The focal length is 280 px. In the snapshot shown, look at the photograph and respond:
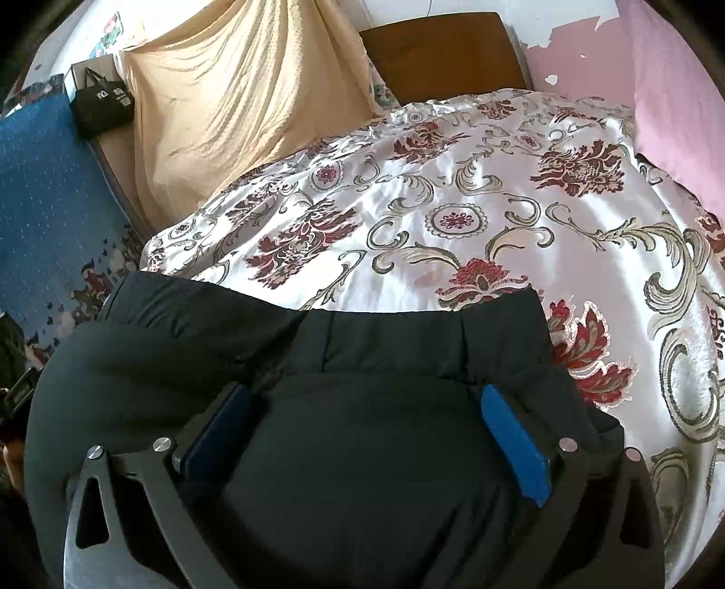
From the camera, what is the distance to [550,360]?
0.114 m

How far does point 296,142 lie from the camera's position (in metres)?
0.866

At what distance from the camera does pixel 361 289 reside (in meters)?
0.225

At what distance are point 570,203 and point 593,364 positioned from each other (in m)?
0.188

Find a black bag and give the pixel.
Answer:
[101,107]

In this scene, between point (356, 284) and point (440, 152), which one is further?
point (440, 152)

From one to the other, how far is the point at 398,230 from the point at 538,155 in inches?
11.14

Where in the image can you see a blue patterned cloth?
[49,190]

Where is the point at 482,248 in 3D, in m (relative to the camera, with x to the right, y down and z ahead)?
(0.099, -0.048, 0.216)

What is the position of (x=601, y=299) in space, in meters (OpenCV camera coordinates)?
(0.161, -0.005, 0.138)

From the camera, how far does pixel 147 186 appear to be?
89.6cm

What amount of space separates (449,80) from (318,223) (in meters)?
1.206

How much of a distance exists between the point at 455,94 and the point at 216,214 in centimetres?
118.0

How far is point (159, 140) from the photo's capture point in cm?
83.9

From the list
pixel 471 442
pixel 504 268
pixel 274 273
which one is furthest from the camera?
pixel 274 273

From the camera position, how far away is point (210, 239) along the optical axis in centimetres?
46.9

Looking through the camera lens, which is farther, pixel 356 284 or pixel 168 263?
pixel 168 263

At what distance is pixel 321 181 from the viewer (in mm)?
448

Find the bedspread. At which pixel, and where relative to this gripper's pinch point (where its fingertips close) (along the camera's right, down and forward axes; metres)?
(498,204), offset (0.141, -0.144, 0.127)

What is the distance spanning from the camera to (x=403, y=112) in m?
0.923
